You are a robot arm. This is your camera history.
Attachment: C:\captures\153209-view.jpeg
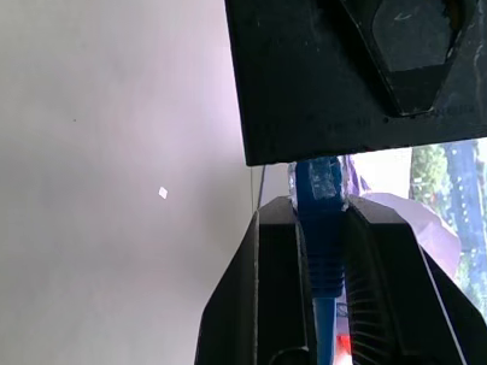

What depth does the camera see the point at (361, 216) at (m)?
Approximately 0.078 m.
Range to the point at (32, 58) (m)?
Approximately 0.157 m.
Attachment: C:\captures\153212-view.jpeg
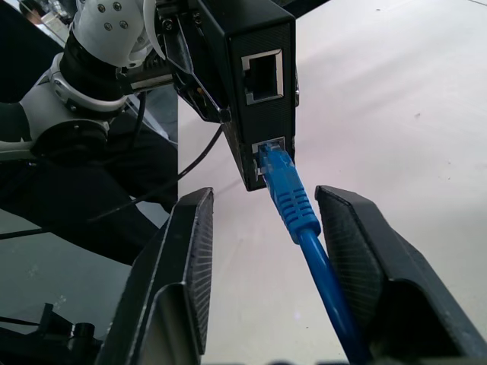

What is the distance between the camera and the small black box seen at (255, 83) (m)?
Approximately 0.098 m.
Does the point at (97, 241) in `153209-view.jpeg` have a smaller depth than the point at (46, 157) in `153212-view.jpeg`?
Yep.
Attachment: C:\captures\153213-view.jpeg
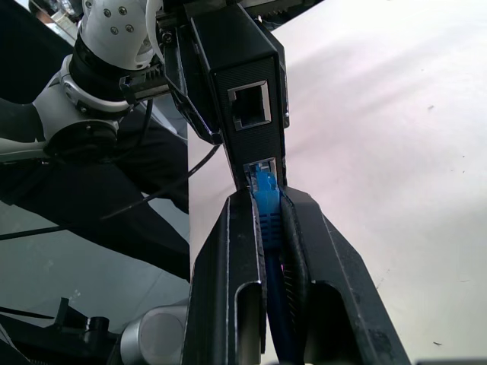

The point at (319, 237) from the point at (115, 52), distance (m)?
Approximately 0.198 m.
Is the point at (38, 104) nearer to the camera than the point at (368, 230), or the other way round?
The point at (368, 230).
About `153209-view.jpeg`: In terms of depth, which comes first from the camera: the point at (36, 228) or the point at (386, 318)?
The point at (386, 318).
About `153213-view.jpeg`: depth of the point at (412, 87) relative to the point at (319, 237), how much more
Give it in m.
Approximately 0.197 m.
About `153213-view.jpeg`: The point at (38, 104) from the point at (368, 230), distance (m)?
Approximately 0.275 m.
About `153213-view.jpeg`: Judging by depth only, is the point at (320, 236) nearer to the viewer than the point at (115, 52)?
Yep.
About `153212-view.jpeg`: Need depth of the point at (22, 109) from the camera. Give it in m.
Approximately 0.243 m.
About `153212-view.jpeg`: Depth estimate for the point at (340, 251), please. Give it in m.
Approximately 0.078 m.
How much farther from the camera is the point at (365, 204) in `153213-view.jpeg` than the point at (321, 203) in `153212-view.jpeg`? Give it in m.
0.124 m.
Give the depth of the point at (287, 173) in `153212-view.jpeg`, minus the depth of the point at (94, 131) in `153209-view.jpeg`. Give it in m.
-0.078 m.
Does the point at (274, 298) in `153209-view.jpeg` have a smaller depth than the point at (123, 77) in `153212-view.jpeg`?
Yep.
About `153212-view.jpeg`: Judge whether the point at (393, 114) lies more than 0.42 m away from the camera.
Nope.
